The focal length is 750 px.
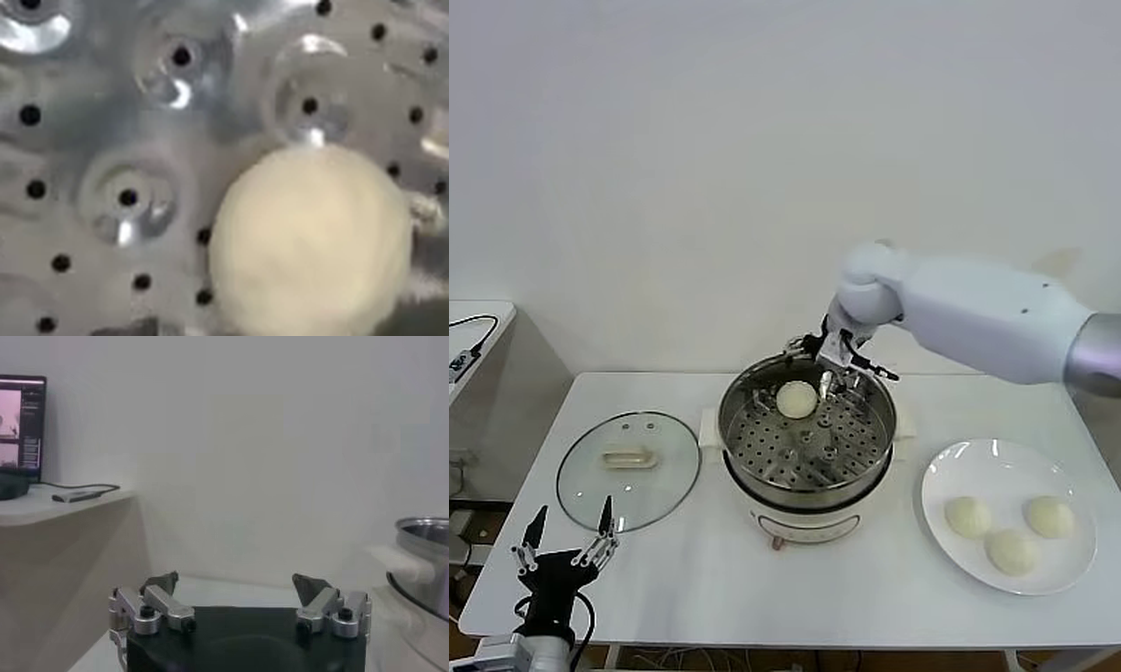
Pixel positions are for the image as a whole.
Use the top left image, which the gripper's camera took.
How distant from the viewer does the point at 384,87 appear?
272mm

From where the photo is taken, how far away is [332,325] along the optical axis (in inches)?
9.75

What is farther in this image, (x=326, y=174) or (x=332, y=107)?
(x=332, y=107)

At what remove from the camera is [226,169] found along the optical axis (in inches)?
10.32

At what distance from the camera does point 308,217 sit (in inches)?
9.34

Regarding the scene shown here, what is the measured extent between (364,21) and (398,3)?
0.049 feet

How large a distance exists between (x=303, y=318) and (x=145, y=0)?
114mm

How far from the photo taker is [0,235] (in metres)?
0.25

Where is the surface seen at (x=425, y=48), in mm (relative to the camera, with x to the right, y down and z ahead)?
(75, -45, 273)

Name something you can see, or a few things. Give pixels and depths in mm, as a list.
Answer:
- bun [314,251]: 238 mm
- tray [8,3]: 226 mm

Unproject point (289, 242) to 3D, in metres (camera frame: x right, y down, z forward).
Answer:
(0.021, 0.024, 0.238)

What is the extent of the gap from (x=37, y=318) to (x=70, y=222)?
37 mm

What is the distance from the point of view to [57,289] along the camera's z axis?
10.17 inches

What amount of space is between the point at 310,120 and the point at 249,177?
0.115 feet

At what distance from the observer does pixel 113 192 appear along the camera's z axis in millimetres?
253

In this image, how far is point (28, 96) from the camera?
9.30 inches
